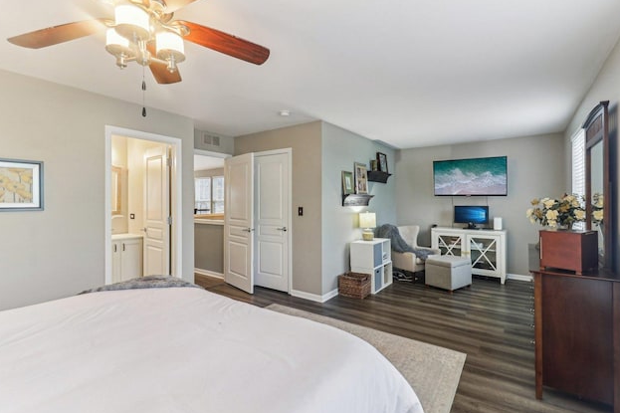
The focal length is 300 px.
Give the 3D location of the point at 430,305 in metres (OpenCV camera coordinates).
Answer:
(1.50, 1.22, 3.71)

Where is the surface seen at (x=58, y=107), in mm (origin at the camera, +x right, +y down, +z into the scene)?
(-2230, -872, 2685)

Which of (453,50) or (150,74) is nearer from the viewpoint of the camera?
(453,50)

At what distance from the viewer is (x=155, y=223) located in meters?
3.80

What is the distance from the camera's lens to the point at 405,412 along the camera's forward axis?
114cm

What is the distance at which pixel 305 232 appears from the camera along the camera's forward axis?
4.02 meters

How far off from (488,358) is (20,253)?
3934 mm

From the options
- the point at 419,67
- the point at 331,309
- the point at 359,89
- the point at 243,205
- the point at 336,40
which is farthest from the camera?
the point at 243,205

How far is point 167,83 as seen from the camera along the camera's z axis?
2.04m

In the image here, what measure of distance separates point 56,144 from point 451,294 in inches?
189

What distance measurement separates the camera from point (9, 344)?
1.20 meters

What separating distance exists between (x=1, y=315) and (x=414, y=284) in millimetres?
4528

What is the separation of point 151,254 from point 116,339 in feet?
9.47

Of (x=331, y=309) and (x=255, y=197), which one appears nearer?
(x=331, y=309)

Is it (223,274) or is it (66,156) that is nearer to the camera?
(66,156)

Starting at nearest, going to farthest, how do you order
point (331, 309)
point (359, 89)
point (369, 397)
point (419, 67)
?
point (369, 397)
point (419, 67)
point (359, 89)
point (331, 309)

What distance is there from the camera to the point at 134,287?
1.94m

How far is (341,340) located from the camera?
4.01ft

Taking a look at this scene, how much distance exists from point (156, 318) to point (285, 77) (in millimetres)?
2045

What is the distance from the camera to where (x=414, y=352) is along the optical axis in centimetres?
252

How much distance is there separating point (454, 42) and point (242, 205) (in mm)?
3215

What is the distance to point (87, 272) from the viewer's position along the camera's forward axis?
2.85m

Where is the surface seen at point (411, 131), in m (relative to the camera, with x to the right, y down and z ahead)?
(1.54, -1.13, 4.55)
